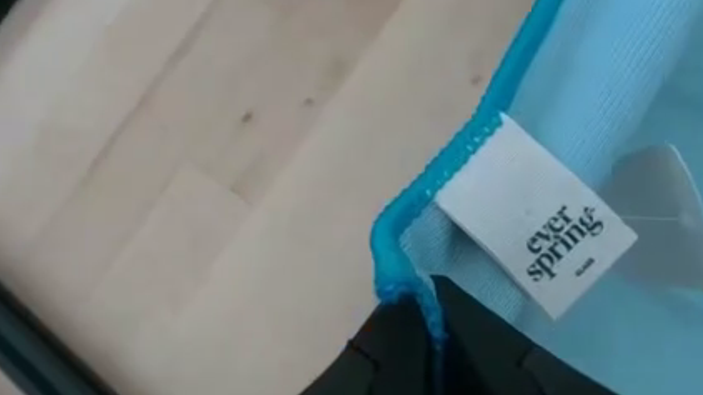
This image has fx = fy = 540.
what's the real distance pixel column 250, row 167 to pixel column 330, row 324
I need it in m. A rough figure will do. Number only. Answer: 0.09
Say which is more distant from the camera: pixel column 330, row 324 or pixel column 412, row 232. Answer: pixel column 330, row 324
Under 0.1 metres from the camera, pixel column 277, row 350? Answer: No.
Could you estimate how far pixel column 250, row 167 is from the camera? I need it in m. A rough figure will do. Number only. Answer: 0.28
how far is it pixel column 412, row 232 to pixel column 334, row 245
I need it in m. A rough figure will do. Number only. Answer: 0.16
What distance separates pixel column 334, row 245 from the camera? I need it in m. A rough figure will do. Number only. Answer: 0.26
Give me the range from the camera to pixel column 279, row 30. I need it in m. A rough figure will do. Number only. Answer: 0.29
